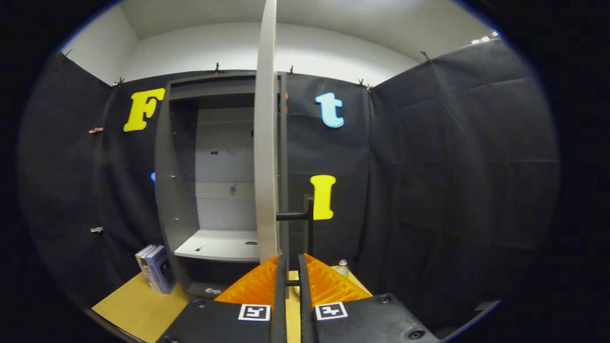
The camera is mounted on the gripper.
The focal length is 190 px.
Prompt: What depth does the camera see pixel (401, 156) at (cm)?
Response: 96.0 cm

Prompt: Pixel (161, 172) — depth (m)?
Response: 0.396 m

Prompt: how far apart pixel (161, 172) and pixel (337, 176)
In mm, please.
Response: 934 mm

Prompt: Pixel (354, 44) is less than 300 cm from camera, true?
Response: yes

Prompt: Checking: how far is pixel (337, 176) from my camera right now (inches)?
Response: 44.4 in

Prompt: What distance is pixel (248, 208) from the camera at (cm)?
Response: 71.4 cm

